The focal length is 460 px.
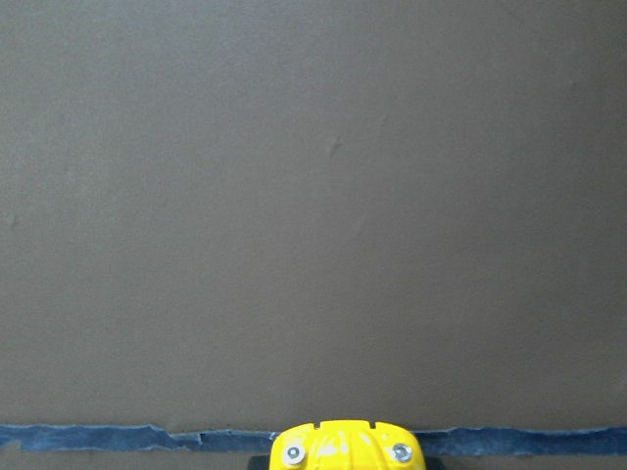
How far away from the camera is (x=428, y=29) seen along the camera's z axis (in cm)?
17.4

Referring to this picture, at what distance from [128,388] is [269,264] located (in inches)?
2.71

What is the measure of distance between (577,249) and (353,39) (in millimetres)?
114

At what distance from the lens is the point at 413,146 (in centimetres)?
17.0

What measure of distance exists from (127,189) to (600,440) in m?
0.194

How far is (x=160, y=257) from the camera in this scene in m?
0.171

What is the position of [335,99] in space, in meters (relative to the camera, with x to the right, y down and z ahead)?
(0.008, -0.053, 0.173)

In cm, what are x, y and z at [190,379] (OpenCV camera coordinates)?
(-4.5, 5.2, 16.7)

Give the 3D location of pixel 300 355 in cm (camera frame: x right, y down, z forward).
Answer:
(-0.5, 4.3, 16.6)

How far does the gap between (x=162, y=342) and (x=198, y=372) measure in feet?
0.058

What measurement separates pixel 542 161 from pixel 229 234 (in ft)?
0.390

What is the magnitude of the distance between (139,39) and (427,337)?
0.159m

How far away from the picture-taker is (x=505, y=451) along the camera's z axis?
160 mm

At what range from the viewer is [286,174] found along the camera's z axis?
6.76 inches

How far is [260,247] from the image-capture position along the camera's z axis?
17.0 cm

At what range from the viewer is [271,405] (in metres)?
0.165

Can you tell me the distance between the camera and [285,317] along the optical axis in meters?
0.167

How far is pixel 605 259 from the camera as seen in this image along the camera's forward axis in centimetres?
16.4
